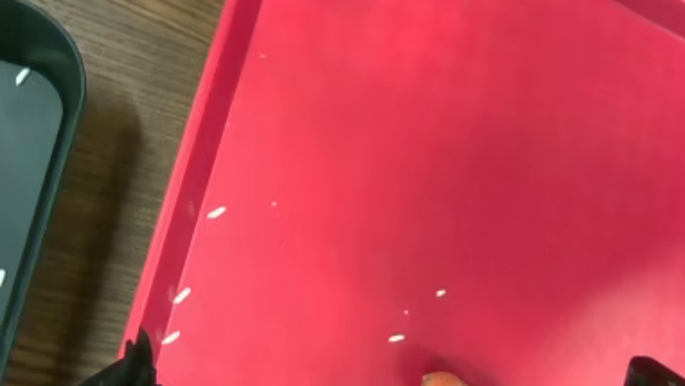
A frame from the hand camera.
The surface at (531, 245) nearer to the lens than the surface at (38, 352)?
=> no
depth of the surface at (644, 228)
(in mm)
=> 293 mm
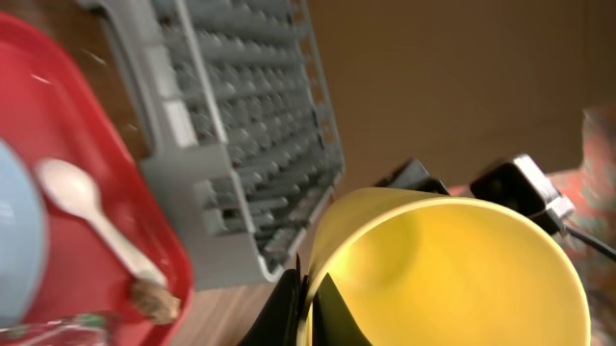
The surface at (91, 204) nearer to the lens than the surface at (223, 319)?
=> yes
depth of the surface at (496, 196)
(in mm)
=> 229 mm
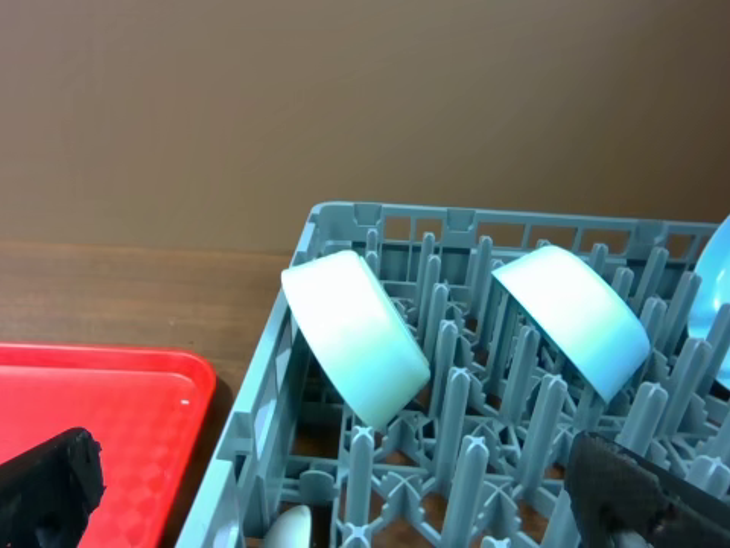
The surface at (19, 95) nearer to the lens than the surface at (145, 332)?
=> no
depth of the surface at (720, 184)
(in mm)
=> 604 mm
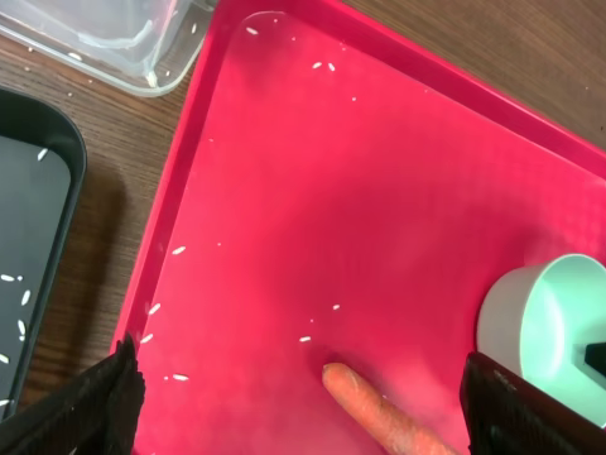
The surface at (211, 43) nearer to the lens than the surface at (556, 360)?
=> yes
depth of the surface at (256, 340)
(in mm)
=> 231 mm
